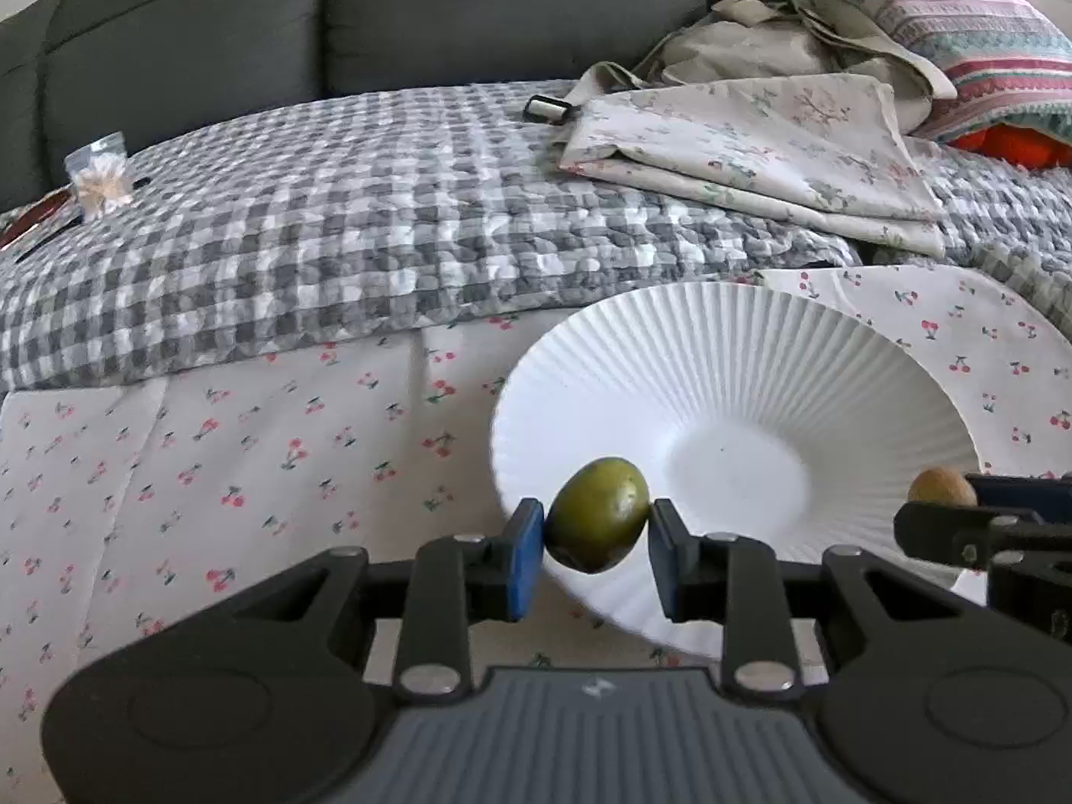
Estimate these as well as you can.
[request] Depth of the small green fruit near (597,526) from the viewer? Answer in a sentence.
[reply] From where the picture was taken, the small green fruit near (597,526) is about 5.4 inches away.
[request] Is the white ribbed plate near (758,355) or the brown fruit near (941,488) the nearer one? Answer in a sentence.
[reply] Between the white ribbed plate near (758,355) and the brown fruit near (941,488), the one that comes first in depth is the brown fruit.
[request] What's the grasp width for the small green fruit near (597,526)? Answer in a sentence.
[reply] The breadth of the small green fruit near (597,526) is about 0.9 inches.
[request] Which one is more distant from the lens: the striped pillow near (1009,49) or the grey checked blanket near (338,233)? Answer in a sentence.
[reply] Given the striped pillow near (1009,49) and the grey checked blanket near (338,233), the farther one from the lens is the striped pillow.
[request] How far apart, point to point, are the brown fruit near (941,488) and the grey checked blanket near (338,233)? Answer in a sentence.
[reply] The actual distance between the brown fruit near (941,488) and the grey checked blanket near (338,233) is close to 14.0 inches.
